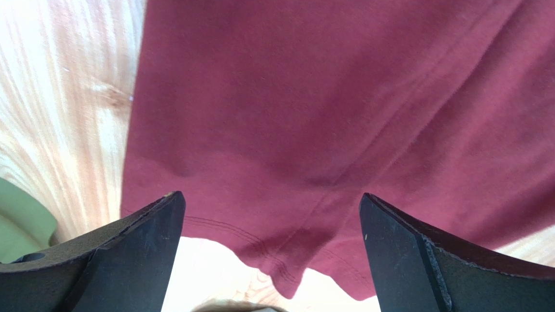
The spot at pixel column 259, row 286 is how far from the camera? Use a full sentence.
Answer:
The estimated depth of the spot at pixel column 259, row 286 from the camera is 277mm.
So how far away from us is the spot at pixel column 192, row 186 in this picture? Use a full sentence.
Answer:
The distance from the camera to the spot at pixel column 192, row 186 is 181mm.
Quick one: the spot at pixel column 217, row 1 or the spot at pixel column 239, row 256, which is farther out from the camera? Use a full sentence.
Answer:
Ranking the spot at pixel column 239, row 256 and the spot at pixel column 217, row 1 by depth, the farther comes out as the spot at pixel column 239, row 256.
Tell me the distance between the spot at pixel column 489, row 28 and the spot at pixel column 239, row 256. Use a full sentence.
Answer:
From the spot at pixel column 489, row 28 to the spot at pixel column 239, row 256 it is 180mm.
From the spot at pixel column 259, row 286, how far is the spot at pixel column 192, row 186? Use a full sentence.
Answer:
As the crow flies, the spot at pixel column 259, row 286 to the spot at pixel column 192, row 186 is 142mm.
What's nearer the camera in this picture, the spot at pixel column 440, row 209 or the spot at pixel column 489, row 28? Use a full sentence.
Answer:
Out of the spot at pixel column 440, row 209 and the spot at pixel column 489, row 28, closest to the camera is the spot at pixel column 489, row 28.
i need the depth for the spot at pixel column 322, row 120
Use a full sentence.
Answer:
The estimated depth of the spot at pixel column 322, row 120 from the camera is 142mm.
